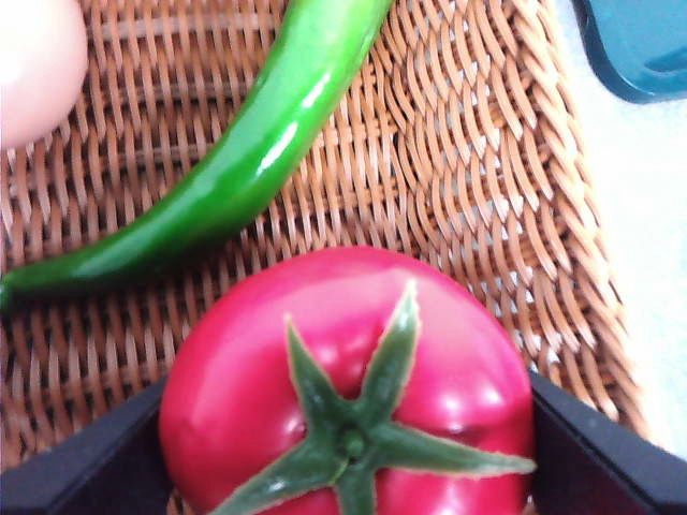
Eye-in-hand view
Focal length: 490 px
Subtracting the camera distance of the glossy red tomato at column 230, row 413 from that of the green chili pepper at column 325, row 38, is the result positive or negative? Answer: positive
Would an on-camera flash light the glossy red tomato at column 230, row 413 less strongly than the green chili pepper at column 325, row 38? Answer: no
Suppose the robot wants the glossy red tomato at column 230, row 413 dead centre in its view. Should it rotate the camera right or left? Answer: left
Trimming the picture strip by strip from its top, does the green chili pepper at column 325, row 38 survive longer than the glossy red tomato at column 230, row 413? Answer: no
